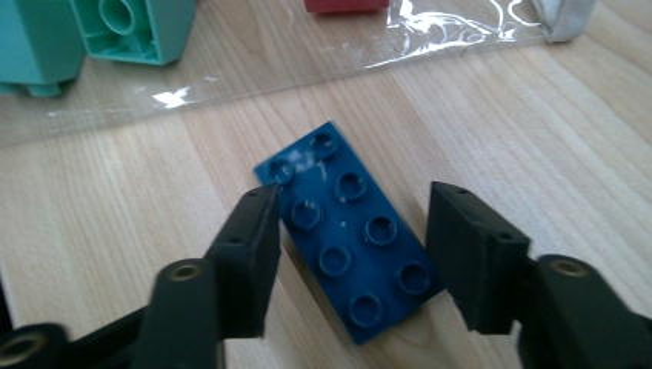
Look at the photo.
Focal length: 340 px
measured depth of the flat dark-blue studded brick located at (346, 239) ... 0.105 m
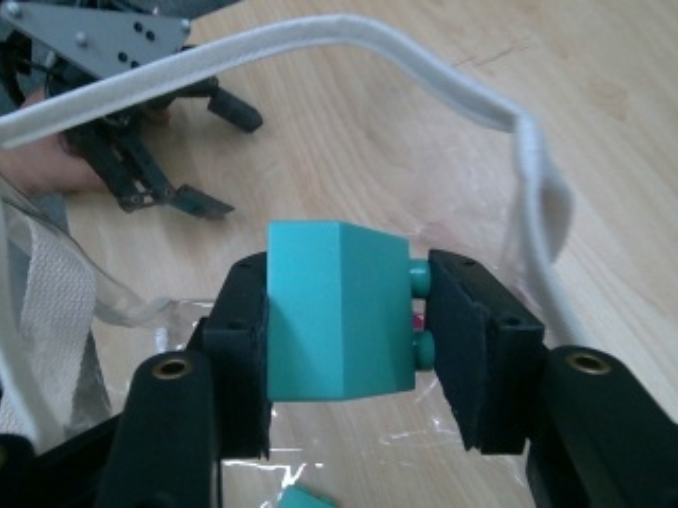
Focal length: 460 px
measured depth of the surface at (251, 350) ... 0.070 m
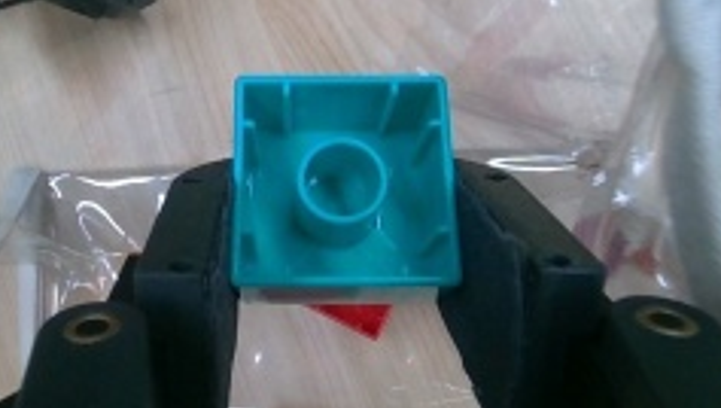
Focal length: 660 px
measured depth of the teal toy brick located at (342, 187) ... 0.098 m
